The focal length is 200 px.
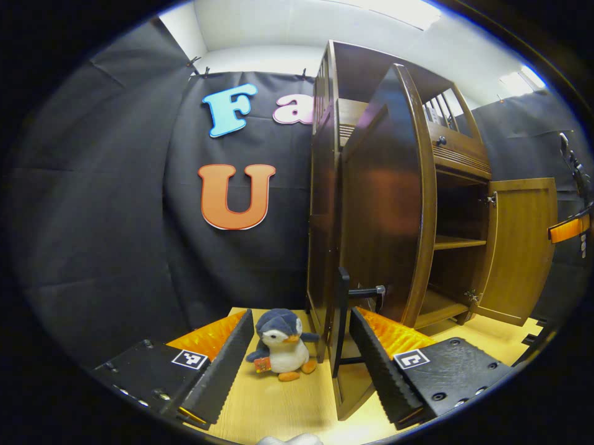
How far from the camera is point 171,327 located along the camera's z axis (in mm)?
558

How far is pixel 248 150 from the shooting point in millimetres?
751

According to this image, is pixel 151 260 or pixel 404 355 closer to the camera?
pixel 404 355

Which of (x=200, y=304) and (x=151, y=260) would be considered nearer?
(x=151, y=260)

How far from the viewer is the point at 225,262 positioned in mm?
742

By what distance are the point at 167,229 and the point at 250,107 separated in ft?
2.27

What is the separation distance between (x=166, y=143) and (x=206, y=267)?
59.1 cm

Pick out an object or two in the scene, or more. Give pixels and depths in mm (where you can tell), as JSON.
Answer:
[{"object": "small plush penguin", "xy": [283, 344], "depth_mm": 322}, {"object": "light wooden floor", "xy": [284, 408]}]

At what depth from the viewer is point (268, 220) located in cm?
77.1

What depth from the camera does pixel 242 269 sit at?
2.486ft

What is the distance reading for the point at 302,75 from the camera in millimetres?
785

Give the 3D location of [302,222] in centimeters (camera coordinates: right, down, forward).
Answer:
(2.4, 0.1, 79.7)

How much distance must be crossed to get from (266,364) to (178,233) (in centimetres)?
63.1

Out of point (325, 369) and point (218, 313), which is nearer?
point (325, 369)

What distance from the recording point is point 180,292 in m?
0.70

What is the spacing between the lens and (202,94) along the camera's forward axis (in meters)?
0.68

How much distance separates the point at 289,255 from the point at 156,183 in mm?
611

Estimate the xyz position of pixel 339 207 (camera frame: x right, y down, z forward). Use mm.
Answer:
(79, -32, 362)
